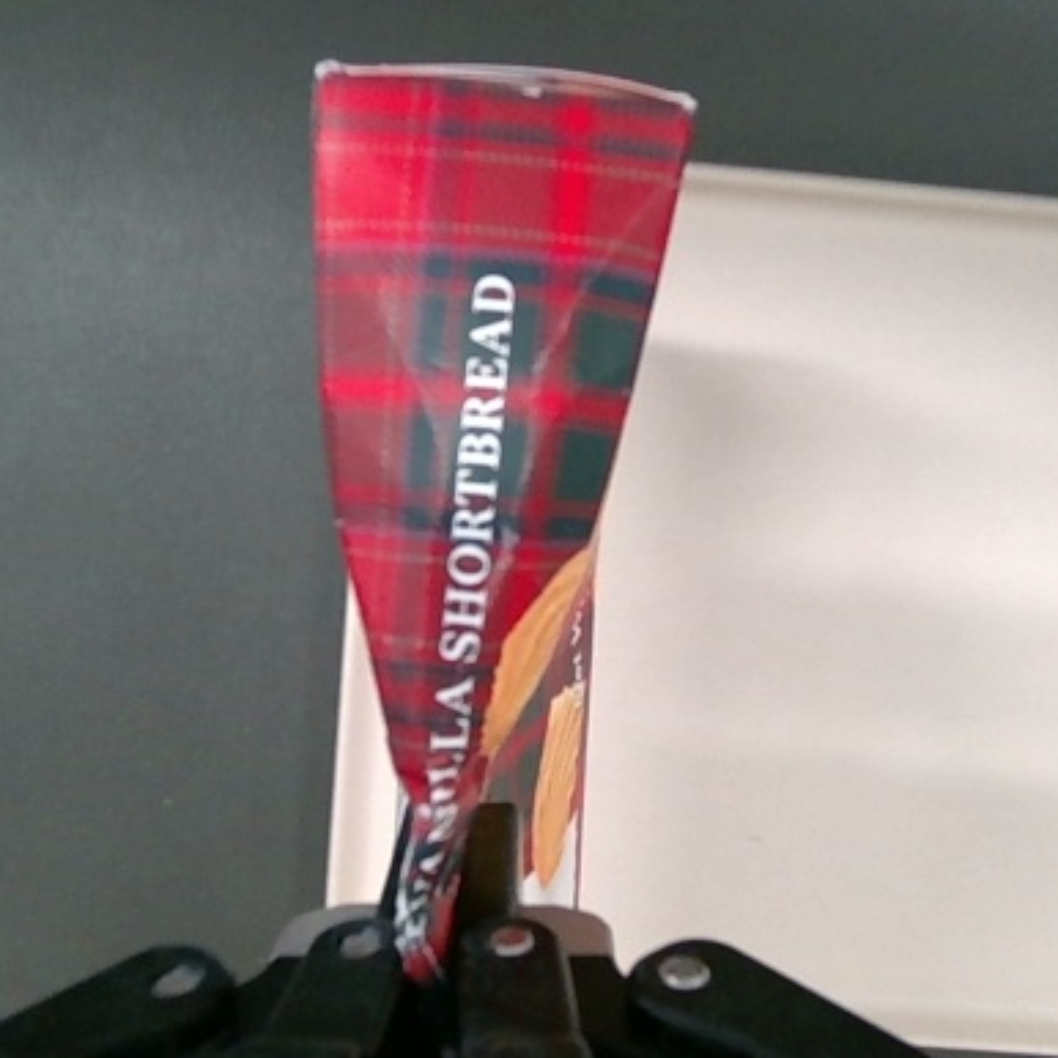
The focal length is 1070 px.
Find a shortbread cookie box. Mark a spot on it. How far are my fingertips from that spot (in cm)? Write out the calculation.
Where the fingertips would meet: at (452, 851), depth ≈ 16.3 cm
Shortbread cookie box: at (483, 472), depth ≈ 11.4 cm
Forward = object depth - fingertip depth = 11.4 - 16.3 = -4.9 cm
Right of the fingertips ≈ 0.7 cm
Down from the fingertips ≈ -5.6 cm
Straight-line distance = √(forward² + right² + down²) = √((-4.9)² + 0.7² + (-5.6)²) = 7.5 cm
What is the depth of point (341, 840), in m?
0.338
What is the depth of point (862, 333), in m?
0.325
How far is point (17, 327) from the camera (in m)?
0.324
